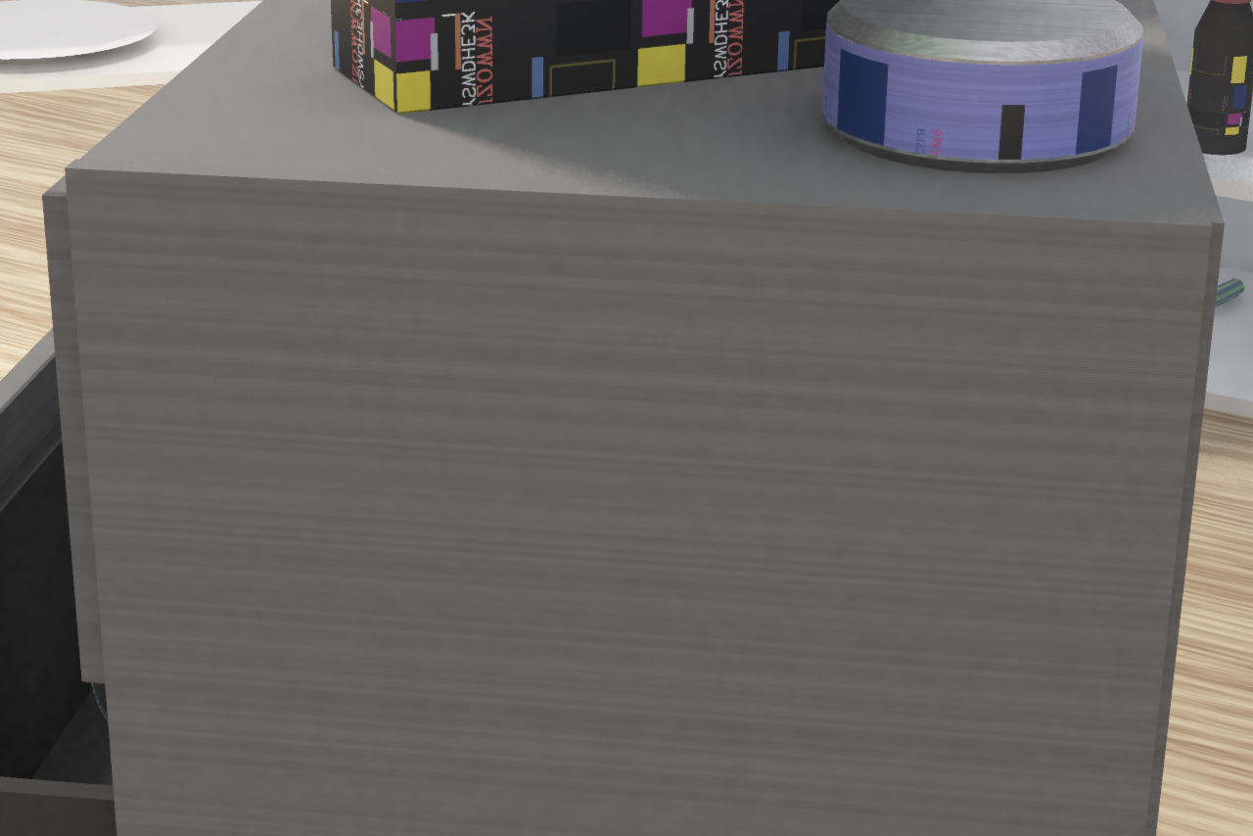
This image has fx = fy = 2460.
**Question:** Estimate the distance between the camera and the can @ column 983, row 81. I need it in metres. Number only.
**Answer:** 0.628

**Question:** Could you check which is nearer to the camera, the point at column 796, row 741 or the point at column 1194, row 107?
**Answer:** point at column 796, row 741

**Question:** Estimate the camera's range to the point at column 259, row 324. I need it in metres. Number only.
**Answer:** 0.643

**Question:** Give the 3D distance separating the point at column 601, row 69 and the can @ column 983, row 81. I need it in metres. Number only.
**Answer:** 0.128

